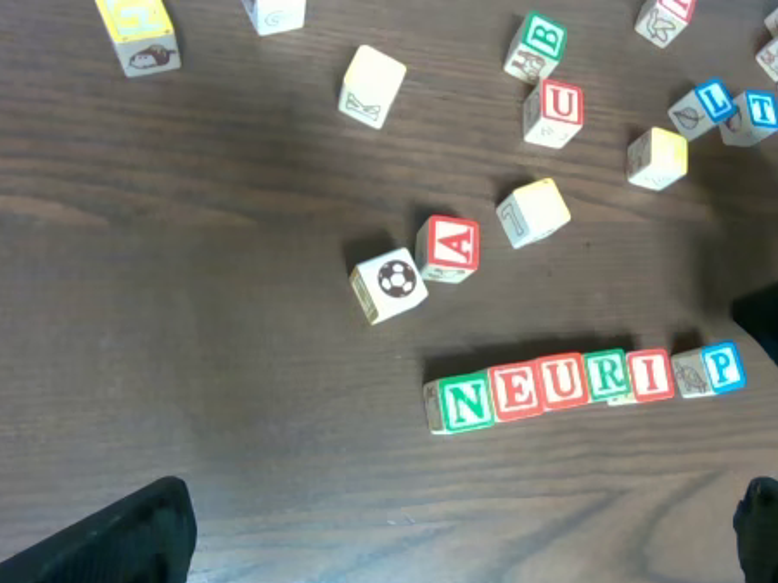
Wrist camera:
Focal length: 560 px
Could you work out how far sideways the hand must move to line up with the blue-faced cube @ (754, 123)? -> Compared with the fingertips, the blue-faced cube @ (754, 123) sits off to the side by 8.8 inches right.
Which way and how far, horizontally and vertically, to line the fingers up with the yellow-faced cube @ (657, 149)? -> Lining up the fingers on the yellow-faced cube @ (657, 149) means moving them 5.3 inches right and 0.1 inches up.
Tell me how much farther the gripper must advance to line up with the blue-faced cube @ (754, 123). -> Projected onto the approach axis, the distance from the fingertips to the blue-faced cube @ (754, 123) comes to 14.7 inches.
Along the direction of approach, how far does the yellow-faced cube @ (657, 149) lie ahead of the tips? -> Along the gripper's pointing direction, the yellow-faced cube @ (657, 149) lies ahead of the fingertips by 12.8 inches.
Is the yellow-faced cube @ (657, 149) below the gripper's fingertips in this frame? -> No.
